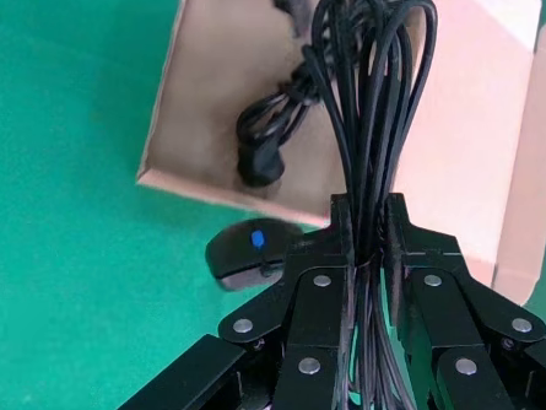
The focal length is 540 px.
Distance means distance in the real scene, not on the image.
Operator: need distance point (524, 262) to point (0, 295)
Use a full sentence.
Robot: Point (0, 295) lies at a distance from point (524, 262) of about 45.6 centimetres.
Operator: Could you work out the distance between point (122, 395) and point (380, 178)? Use a full sentence.
Robot: In the real scene, point (122, 395) and point (380, 178) are separated by 32.0 centimetres, point to point.
Operator: Check if point (380, 178) is closer to camera than point (144, 220).
Robot: Yes
Operator: Of point (371, 192) and point (122, 395), is the latter farther from the camera?
Robot: Yes
